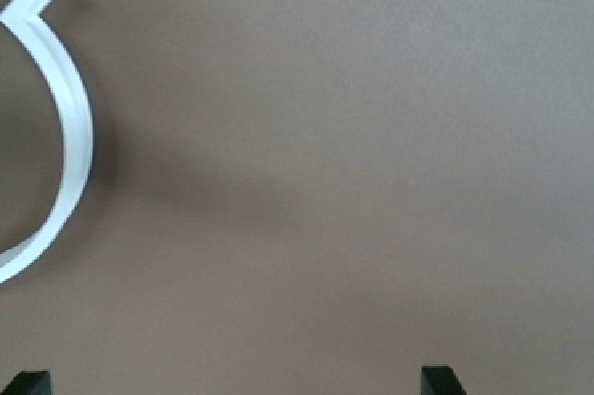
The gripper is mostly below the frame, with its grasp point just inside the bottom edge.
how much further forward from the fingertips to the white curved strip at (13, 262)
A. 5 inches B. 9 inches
A
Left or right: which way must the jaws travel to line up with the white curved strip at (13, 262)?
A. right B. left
B
